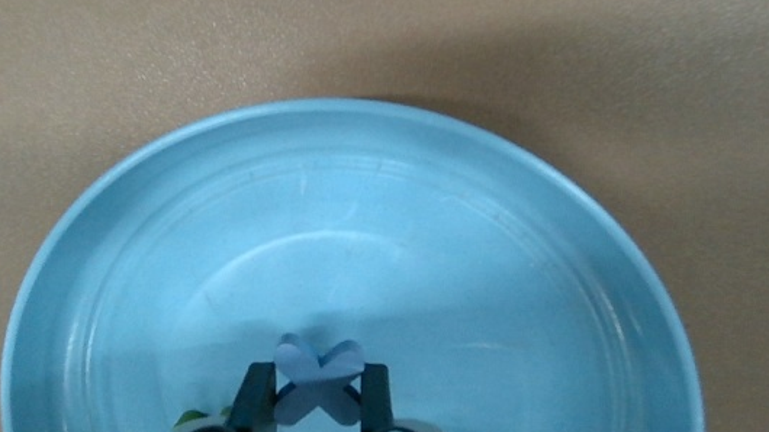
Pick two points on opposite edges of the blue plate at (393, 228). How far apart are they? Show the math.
Real size ≈ 17.5 cm
Edges: (29, 271), (685, 339)
Size in the image = √((685 − 29)² + (339 − 271)²) = 660 px
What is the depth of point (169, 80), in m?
0.169
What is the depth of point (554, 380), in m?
0.171
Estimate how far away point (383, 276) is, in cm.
17.0
